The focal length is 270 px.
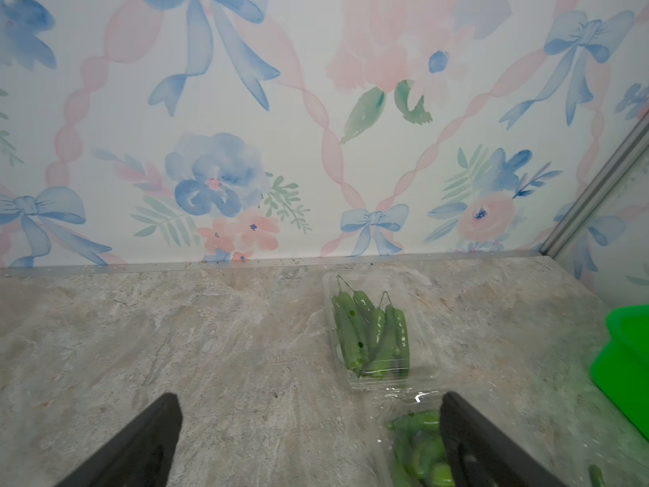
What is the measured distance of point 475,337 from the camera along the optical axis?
46.0 centimetres

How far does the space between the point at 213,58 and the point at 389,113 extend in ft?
0.874

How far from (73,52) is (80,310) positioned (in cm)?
31.8

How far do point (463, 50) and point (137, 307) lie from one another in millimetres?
611

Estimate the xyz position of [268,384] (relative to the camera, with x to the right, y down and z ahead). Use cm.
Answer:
(-7.4, 17.3, 34.9)

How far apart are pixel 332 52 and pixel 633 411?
618 mm

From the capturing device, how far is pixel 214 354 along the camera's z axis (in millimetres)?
365

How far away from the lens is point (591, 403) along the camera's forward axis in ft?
1.339

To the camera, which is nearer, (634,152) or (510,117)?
(510,117)

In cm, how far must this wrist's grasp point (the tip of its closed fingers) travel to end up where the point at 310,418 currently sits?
27.6

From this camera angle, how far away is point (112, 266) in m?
0.461

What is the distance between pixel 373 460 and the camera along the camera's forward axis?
1.005ft

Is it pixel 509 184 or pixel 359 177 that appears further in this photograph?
pixel 509 184

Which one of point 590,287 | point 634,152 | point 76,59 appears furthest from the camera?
point 590,287

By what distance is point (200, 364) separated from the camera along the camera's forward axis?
1.157 ft

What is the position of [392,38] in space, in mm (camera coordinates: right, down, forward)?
(93, -266, 389)

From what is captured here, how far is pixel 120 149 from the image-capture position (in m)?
0.378

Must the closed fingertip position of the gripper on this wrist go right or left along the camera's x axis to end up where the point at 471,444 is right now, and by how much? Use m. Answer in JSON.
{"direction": "right", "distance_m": 0.046}

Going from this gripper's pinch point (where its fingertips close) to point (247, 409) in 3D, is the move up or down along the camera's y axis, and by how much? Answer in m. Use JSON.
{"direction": "down", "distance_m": 0.137}

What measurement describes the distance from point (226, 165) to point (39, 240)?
1.078 ft

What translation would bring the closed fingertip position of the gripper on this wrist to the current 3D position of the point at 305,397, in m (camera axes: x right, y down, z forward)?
(-0.020, 0.133, 0.250)

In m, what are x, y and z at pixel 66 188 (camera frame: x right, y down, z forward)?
(-0.387, -0.076, 0.388)

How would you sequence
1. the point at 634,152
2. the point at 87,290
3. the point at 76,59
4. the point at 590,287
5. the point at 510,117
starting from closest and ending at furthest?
the point at 76,59, the point at 87,290, the point at 510,117, the point at 634,152, the point at 590,287

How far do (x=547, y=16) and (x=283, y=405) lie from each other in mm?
639

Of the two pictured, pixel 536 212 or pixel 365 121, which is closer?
pixel 365 121

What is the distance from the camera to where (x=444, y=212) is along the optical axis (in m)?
0.592

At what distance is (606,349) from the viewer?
16.27 inches
